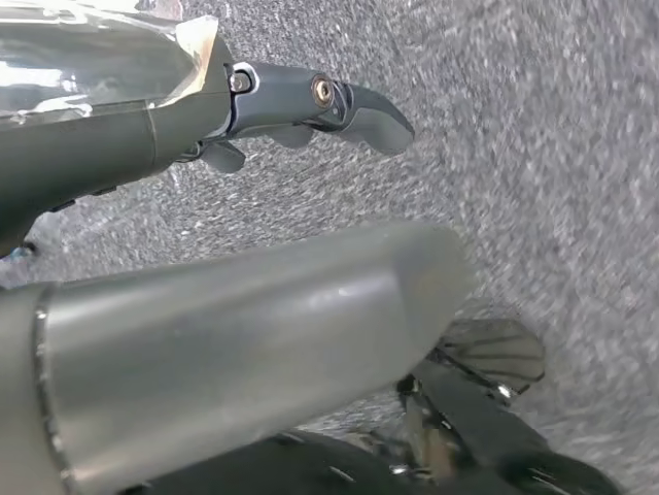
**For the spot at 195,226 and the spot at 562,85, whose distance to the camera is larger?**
That would be the spot at 195,226.

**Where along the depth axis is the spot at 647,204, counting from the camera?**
Depth: 47.1 cm.

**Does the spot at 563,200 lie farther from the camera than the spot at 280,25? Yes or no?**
No

